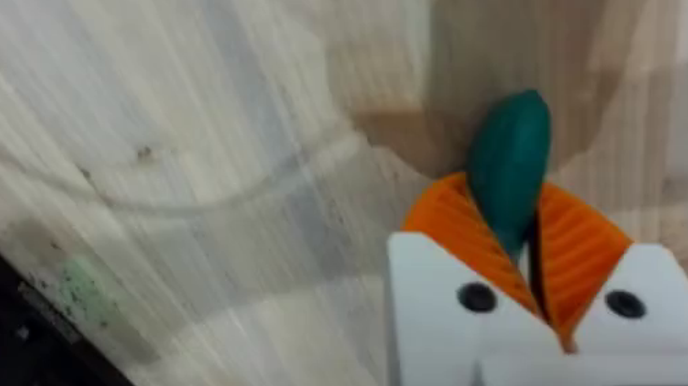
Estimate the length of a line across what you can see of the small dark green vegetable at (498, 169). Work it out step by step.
Physical size ≈ 2.9 cm
Opposite edges: (466, 162), (543, 180)
Size in the image = √((543 - 466)² + (180 - 162)²) = 79 px
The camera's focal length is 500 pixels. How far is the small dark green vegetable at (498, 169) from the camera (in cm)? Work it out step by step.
Distance = focal length × physical size / size in the image = 500 × 2.9 / 79 = 18.4 cm
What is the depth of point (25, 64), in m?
0.170
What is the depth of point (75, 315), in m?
0.242
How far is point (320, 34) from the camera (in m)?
0.168
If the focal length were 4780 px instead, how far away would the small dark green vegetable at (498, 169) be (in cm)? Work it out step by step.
Distance = focal length × physical size / size in the image = 4780 × 2.9 / 79 = 175.5 cm
